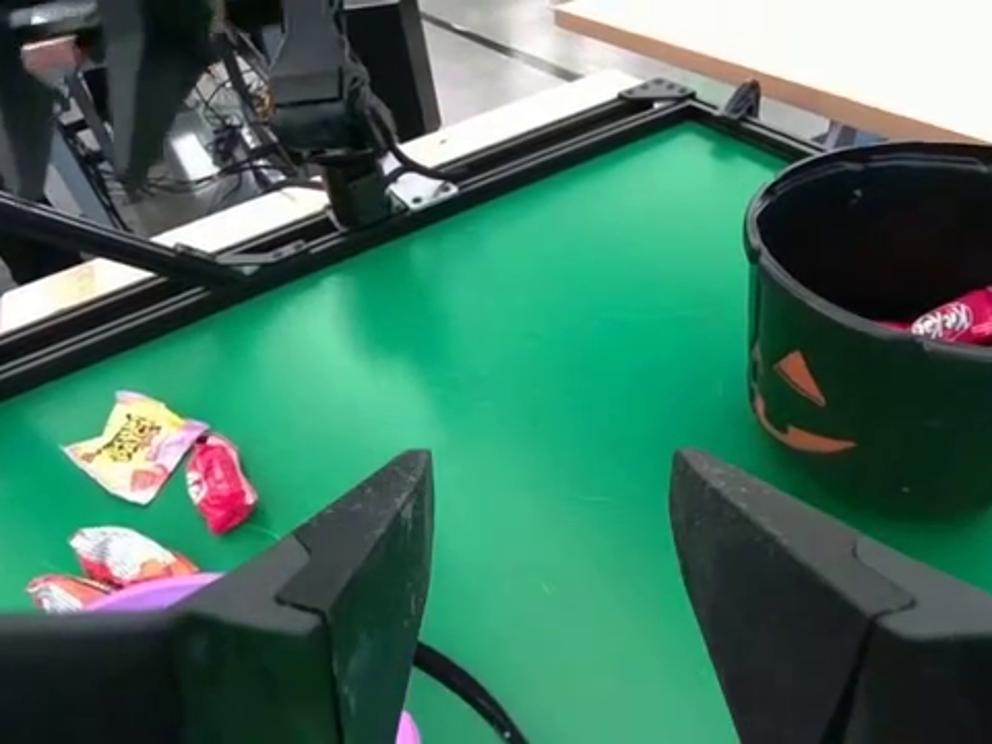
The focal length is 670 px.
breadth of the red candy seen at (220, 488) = 34 mm.
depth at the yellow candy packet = 459 mm.
